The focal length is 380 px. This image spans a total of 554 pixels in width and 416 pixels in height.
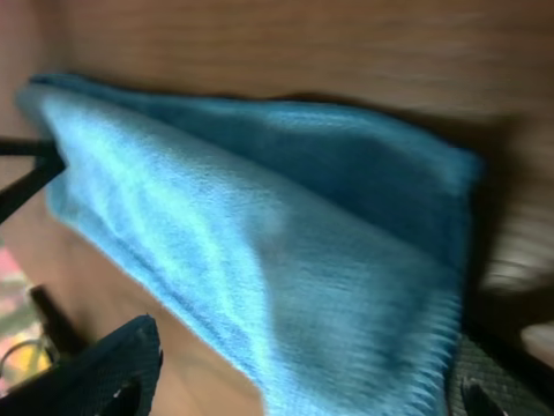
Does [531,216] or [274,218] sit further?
[274,218]

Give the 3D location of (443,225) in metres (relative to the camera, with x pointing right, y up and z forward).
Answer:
(0.037, -0.004, 0.082)

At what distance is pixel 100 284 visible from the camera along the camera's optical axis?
1.088 feet

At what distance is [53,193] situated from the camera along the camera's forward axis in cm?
29.5

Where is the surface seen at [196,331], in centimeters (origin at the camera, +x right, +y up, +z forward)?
(-3.7, -5.7, 17.4)

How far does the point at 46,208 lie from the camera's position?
1.315 feet

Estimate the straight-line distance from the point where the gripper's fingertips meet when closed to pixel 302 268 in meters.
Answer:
0.02

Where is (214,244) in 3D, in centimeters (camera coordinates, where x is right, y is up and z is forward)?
(-2.2, -1.3, 13.6)

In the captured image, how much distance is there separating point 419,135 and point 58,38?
23.2 cm

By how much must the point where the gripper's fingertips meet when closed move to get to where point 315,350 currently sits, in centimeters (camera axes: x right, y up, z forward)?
(0.5, -0.1, -0.2)

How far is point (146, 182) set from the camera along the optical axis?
0.16 m

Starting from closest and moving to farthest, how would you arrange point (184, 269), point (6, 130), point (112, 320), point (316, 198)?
point (316, 198), point (184, 269), point (112, 320), point (6, 130)

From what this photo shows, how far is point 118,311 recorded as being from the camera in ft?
1.04

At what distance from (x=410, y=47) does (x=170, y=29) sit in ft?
0.32

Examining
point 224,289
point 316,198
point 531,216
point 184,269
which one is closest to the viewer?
point 531,216

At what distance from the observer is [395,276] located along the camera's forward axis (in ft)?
0.27

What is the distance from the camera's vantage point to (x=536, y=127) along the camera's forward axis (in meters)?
0.07

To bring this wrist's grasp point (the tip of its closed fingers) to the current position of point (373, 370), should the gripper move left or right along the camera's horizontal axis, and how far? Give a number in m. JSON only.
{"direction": "right", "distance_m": 0.017}

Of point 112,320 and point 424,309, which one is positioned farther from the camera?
point 112,320

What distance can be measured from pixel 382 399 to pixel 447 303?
0.089 feet

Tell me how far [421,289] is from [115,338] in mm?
65

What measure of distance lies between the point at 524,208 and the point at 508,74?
0.03m

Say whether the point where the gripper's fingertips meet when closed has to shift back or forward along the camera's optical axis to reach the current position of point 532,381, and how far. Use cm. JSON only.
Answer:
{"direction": "back", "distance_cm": 3.3}

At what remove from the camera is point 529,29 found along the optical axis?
0.06 m

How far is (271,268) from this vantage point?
0.10 m

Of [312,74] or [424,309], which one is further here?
[312,74]
